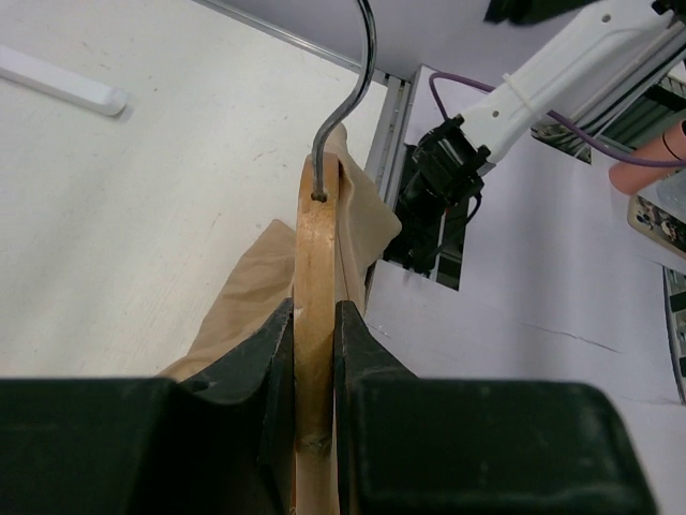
How far away from the viewer does the surface at x=388, y=278 sit?
[A] 86.9 centimeters [B] 54.1 centimeters [C] 33.7 centimeters
Answer: [B]
For the surface at x=274, y=427 and the surface at x=416, y=295, whose distance to the camera is larger?
[A] the surface at x=416, y=295 [B] the surface at x=274, y=427
Answer: [A]
Tell me how far into the scene the surface at x=518, y=359 sits, measured from the camera.
[A] 101.3 centimeters [B] 55.6 centimeters
Answer: [B]
closer one? the surface at x=408, y=185 / the surface at x=519, y=49
[A] the surface at x=408, y=185 [B] the surface at x=519, y=49
Answer: [A]
How far does the camera sit from the surface at x=28, y=309?
[A] 40.5 centimeters [B] 13.0 centimeters [C] 19.0 centimeters [D] 27.7 centimeters
Answer: [A]
Please give distance of the surface at x=28, y=309 from the surface at x=408, y=185.
[A] 80.7 centimeters [B] 45.2 centimeters
Answer: [B]
